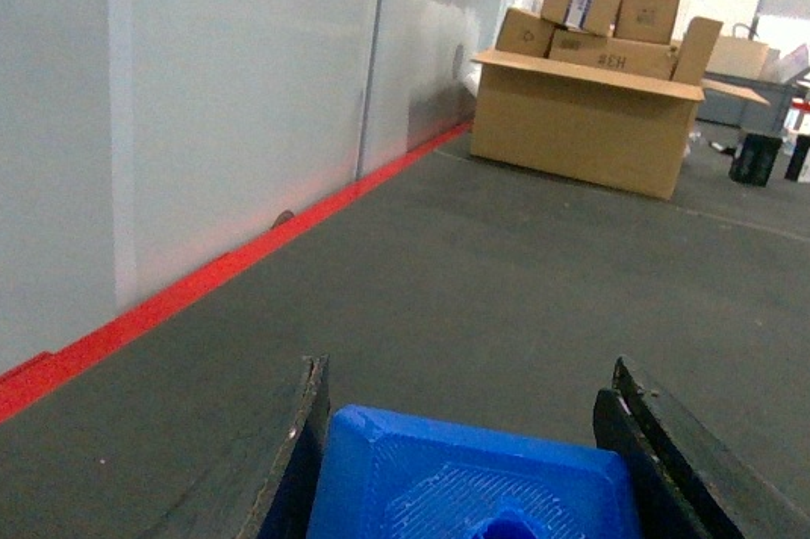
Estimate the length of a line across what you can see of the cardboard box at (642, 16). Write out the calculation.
True span ≈ 11.6 cm
Endpoints: (619, 13), (674, 21)
Span in pixels = sqrt((674 - 619)^2 + (21 - 13)^2) = 56 px
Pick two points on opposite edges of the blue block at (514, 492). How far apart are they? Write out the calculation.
True span ≈ 4.0 cm
Endpoints: (317, 492), (630, 492)
Span in pixels = 630 - 317 = 313 px
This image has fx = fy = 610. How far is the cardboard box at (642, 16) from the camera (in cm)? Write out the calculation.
Depth = focal length * true span / span in pixels = 610 * 11.6 / 56 = 126.4 cm
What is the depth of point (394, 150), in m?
1.345
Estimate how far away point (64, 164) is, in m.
0.537
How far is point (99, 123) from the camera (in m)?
0.564
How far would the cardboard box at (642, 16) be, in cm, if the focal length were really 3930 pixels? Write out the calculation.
Depth = focal length * true span / span in pixels = 3930 * 11.6 / 56 = 814.1 cm
